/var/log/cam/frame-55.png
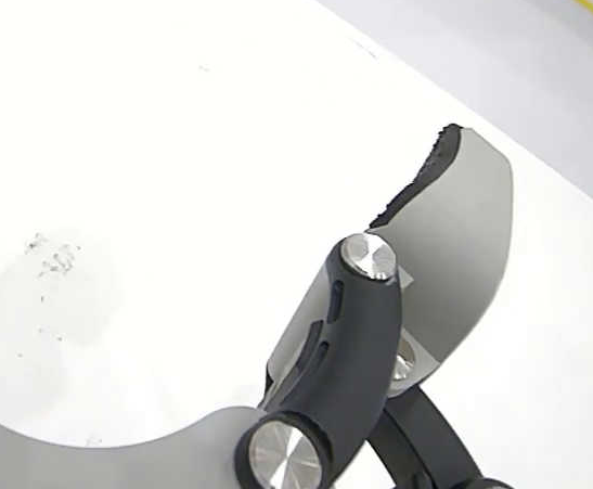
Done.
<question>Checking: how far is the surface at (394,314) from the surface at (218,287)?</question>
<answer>roughly 0.191 metres</answer>
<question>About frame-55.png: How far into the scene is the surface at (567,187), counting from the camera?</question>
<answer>roughly 0.451 metres</answer>
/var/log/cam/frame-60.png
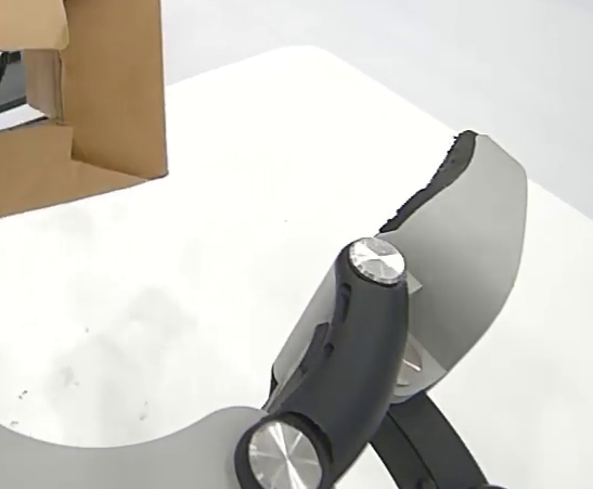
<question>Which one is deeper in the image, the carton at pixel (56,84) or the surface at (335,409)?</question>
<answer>the carton at pixel (56,84)</answer>
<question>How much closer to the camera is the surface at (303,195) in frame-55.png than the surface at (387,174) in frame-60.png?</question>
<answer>0.190 metres</answer>
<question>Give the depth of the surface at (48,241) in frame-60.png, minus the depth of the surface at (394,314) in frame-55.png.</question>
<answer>0.381 metres</answer>
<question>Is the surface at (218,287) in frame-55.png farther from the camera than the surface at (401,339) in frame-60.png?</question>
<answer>yes</answer>
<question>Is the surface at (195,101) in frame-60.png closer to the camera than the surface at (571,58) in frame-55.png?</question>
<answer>yes</answer>
